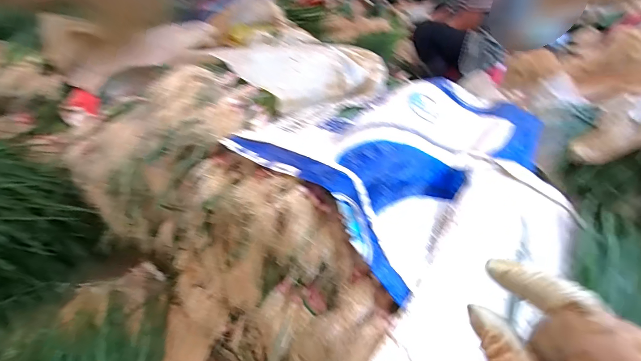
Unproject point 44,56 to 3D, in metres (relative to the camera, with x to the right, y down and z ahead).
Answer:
(-0.970, -0.435, 1.163)

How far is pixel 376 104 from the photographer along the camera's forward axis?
718 mm

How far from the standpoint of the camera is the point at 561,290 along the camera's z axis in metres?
0.14

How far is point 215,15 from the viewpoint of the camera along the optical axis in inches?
56.55

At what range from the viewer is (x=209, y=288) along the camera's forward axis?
704 millimetres

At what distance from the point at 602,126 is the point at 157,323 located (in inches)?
46.54

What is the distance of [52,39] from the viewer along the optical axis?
1189 mm

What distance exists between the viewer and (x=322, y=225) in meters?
0.49

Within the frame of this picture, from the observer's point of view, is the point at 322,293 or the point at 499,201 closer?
the point at 322,293

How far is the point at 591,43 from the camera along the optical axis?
5.508 ft

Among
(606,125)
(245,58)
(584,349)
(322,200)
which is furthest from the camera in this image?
(606,125)

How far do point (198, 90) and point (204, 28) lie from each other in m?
0.89

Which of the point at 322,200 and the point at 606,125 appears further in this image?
the point at 606,125

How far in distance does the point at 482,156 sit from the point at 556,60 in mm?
1469

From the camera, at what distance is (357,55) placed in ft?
3.01

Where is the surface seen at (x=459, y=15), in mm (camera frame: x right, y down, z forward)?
(615, -730, 1468)

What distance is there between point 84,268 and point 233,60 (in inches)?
28.22

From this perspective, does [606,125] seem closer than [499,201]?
No

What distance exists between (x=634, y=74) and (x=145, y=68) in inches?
80.54

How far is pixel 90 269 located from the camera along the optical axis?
0.91m

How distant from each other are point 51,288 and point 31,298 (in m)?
0.04

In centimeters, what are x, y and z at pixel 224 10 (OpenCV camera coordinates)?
(-42.3, -75.1, 145.8)

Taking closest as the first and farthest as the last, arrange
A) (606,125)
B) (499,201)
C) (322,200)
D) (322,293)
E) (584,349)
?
1. (584,349)
2. (322,200)
3. (322,293)
4. (499,201)
5. (606,125)
